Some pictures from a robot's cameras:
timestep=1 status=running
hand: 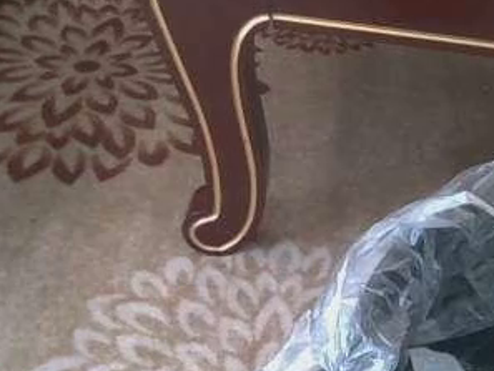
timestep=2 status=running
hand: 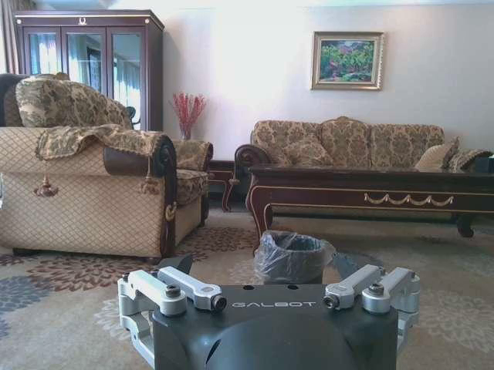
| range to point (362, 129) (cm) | 329.1 |
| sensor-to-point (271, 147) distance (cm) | 292.1 |
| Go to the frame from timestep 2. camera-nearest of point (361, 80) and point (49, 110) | point (49, 110) |
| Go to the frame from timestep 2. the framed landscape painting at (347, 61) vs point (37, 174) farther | framed landscape painting at (347, 61) |
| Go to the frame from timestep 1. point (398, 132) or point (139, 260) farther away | point (398, 132) |
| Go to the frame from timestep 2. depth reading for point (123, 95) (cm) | 340.2 |
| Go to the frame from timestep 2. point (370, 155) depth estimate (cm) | 326.3 |
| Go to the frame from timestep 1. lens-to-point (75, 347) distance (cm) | 68.8 |
